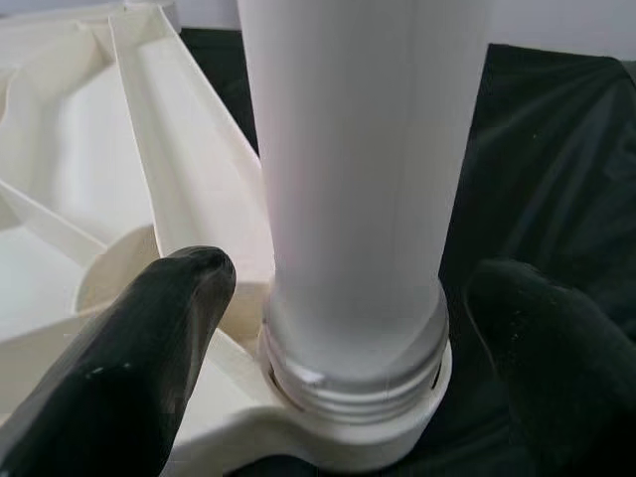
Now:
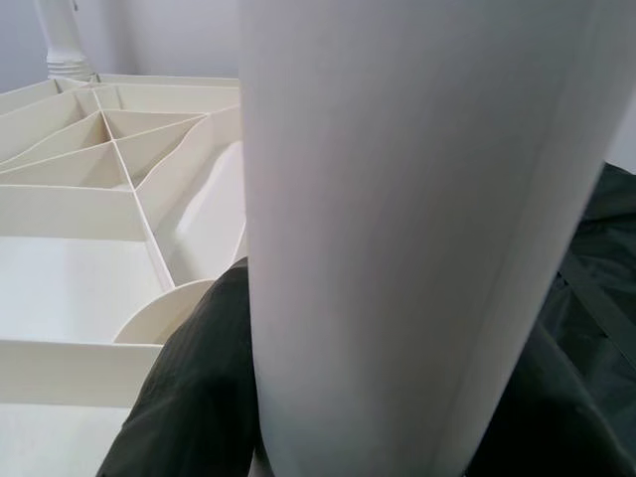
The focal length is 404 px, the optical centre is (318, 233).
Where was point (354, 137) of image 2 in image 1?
out of view
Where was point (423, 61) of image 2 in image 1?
out of view
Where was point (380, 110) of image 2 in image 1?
out of view
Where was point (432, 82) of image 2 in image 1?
out of view
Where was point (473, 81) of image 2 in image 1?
out of view
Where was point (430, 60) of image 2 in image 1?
out of view
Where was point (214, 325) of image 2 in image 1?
on the gripper
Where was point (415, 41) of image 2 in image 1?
out of view
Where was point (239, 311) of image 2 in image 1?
on the gripper
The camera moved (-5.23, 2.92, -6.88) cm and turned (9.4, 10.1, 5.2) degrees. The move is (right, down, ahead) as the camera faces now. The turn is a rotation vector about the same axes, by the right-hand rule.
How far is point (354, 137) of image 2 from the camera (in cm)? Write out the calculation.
Match in image 1: out of view, so can't triangulate
Depth ≈ 5.1 cm
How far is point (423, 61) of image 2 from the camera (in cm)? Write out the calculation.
Match in image 1: out of view, so can't triangulate
Depth ≈ 4.6 cm
